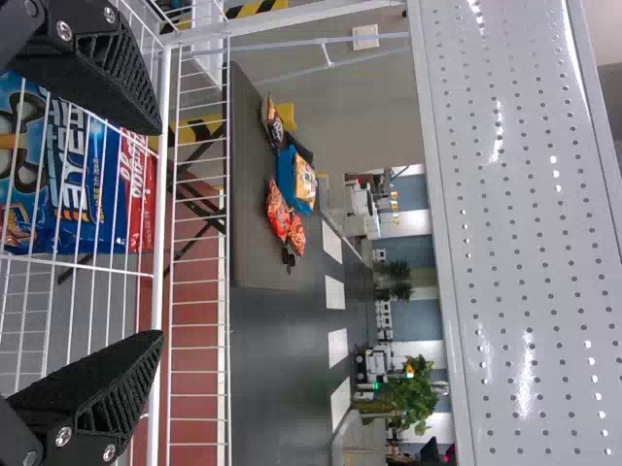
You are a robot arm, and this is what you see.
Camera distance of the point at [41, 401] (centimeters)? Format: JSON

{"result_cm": 10.4}

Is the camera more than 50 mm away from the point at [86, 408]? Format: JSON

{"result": true}

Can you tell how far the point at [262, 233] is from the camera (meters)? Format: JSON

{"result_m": 1.387}

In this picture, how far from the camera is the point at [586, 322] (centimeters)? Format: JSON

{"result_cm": 36.5}

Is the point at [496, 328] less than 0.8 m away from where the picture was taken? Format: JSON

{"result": true}

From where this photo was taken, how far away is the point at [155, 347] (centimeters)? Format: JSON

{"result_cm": 15.1}

